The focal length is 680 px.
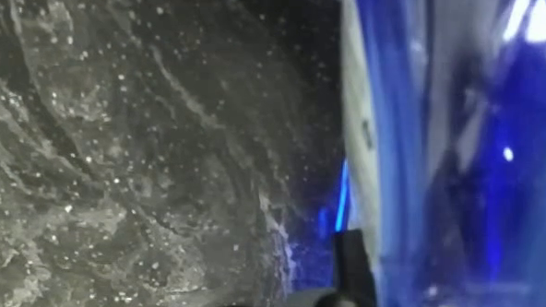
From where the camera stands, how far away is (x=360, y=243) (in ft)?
0.505

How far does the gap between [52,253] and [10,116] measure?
5.3 cm

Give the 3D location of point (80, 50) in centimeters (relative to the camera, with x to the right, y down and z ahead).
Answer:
(-5.5, -3.0, 20.2)

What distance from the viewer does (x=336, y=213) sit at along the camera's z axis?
9.20 inches

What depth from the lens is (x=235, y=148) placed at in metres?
0.220

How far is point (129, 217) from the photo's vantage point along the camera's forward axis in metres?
0.232

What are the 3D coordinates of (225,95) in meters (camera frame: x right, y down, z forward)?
(-0.014, -0.018, 0.211)

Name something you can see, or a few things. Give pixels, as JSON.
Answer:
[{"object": "bottle", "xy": [520, 135]}]

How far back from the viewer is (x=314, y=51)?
0.205 m

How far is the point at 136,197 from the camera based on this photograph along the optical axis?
0.749 ft

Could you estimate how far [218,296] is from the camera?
25.1 centimetres

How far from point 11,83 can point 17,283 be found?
0.254 ft

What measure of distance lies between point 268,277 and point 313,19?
9.8cm

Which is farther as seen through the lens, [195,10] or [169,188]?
[169,188]

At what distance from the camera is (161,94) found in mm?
210

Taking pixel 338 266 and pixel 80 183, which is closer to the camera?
pixel 338 266

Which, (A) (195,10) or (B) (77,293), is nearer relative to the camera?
(A) (195,10)

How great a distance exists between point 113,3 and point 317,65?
61 mm
